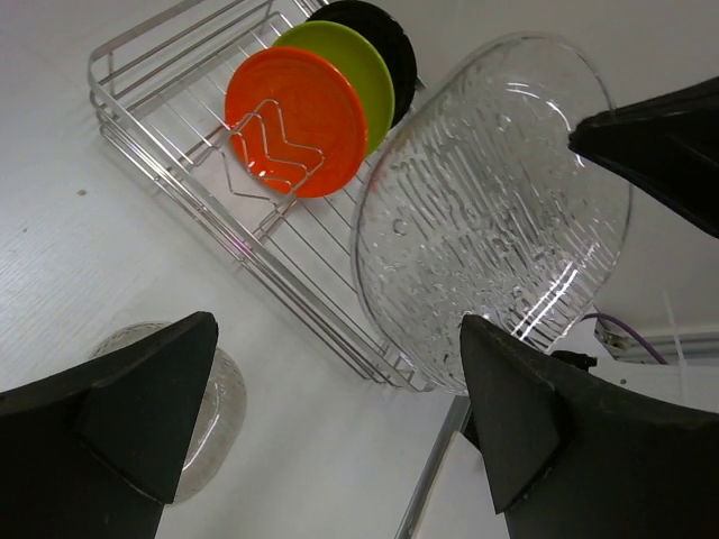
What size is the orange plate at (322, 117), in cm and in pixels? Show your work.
Actual size ≈ 14.8 cm
Opposite edges: (248, 58), (343, 185)
Size in pixels = √((343 - 248)² + (185 - 58)²) = 159 px
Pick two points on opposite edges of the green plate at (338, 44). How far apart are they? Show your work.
Actual size ≈ 12.8 cm
Opposite edges: (305, 24), (390, 123)
Size in pixels = √((390 - 305)² + (123 - 24)²) = 130 px
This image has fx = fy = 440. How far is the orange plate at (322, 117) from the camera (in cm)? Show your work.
Distance from the camera = focal length · actual size / size in pixels = 440 · 14.8 / 159 = 41.0 cm
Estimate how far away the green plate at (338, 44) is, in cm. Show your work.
Distance from the camera = focal length · actual size / size in pixels = 440 · 12.8 / 130 = 43.3 cm
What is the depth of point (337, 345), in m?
0.508
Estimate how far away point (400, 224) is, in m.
0.188
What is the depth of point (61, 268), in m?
0.369
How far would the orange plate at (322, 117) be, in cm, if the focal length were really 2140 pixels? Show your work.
Distance from the camera = focal length · actual size / size in pixels = 2140 · 14.8 / 159 = 199.2 cm
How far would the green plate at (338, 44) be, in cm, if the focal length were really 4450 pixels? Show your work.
Distance from the camera = focal length · actual size / size in pixels = 4450 · 12.8 / 130 = 438.2 cm
